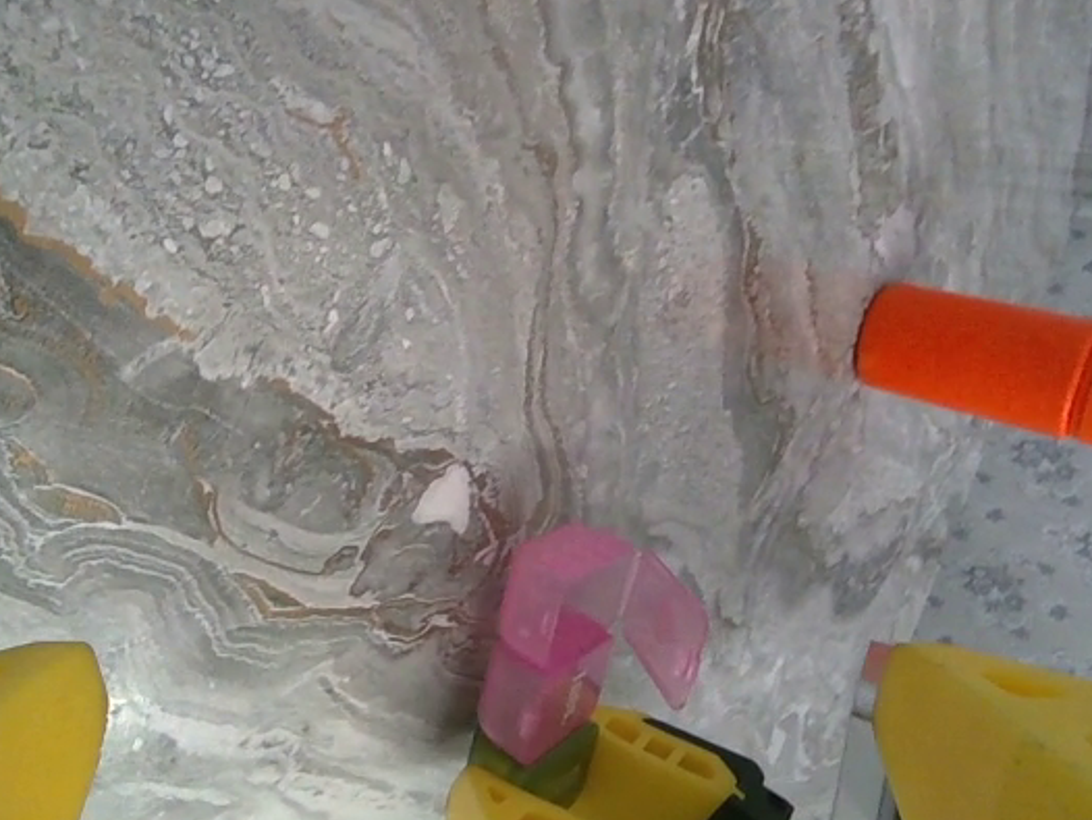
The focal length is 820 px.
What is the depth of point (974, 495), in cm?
69.0
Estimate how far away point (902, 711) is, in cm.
8.9
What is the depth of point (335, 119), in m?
0.161
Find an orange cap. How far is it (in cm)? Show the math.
Position in the image: (1036, 370)
Endpoints: (988, 417), (1013, 306)
Apparent size = √((1013 - 988)² + (417 - 306)²) = 114 px
Actual size ≈ 5.0 cm
Distance from the camera = focal length × actual size / apparent size = 820 × 5.0 / 114 = 36.0 cm
